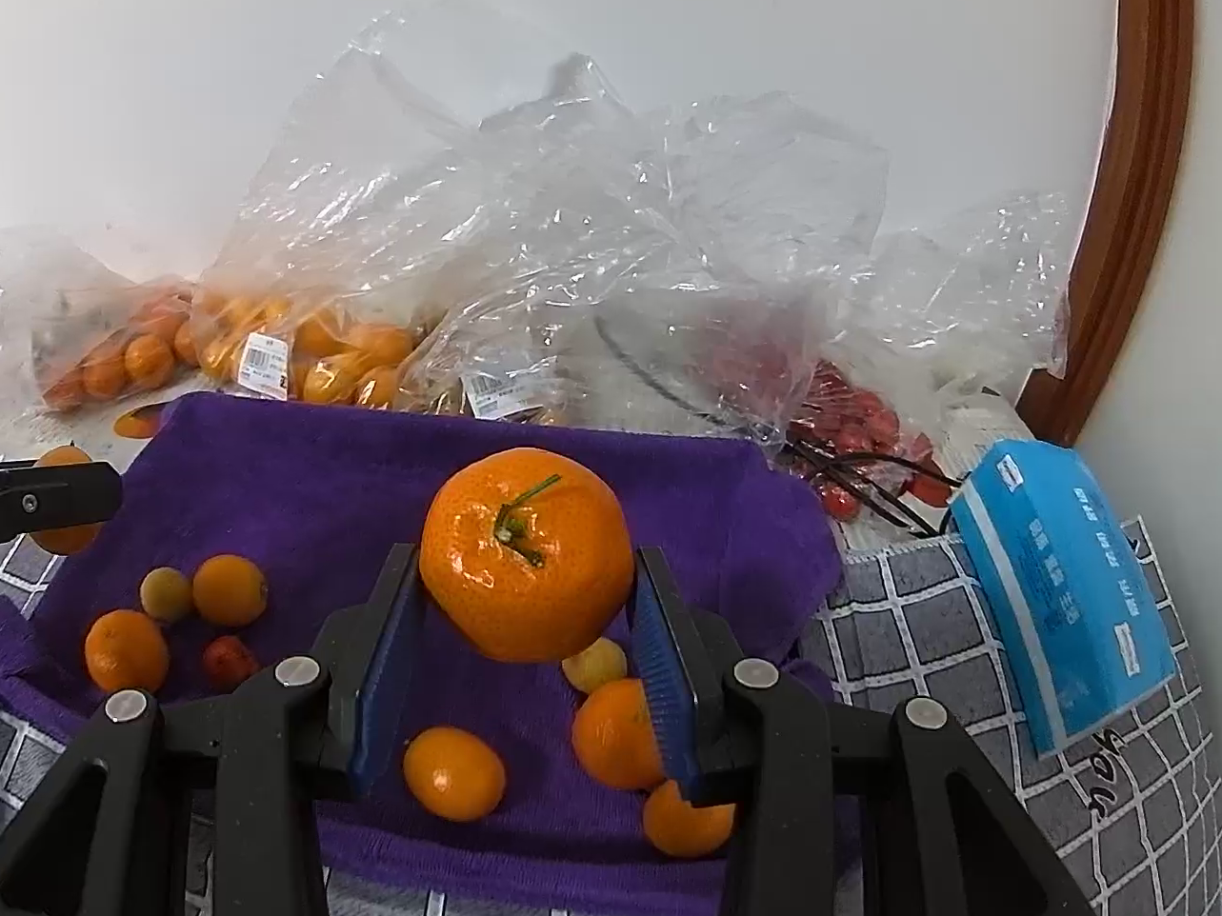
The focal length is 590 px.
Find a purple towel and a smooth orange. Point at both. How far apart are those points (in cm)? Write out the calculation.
Purple towel: pixel (311, 493), depth ≈ 29.8 cm
Smooth orange: pixel (523, 540), depth ≈ 10.1 cm
Difference across the image ≈ 11.7 cm
Depth difference = 29.8 - 10.1 = 19.7 cm
Straight-line distance = √(difference across the image² + depth difference²) = √(11.7² + 19.7²) = 22.9 cm
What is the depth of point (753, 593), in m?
0.228
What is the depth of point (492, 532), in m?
0.103
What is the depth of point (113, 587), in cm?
22.5
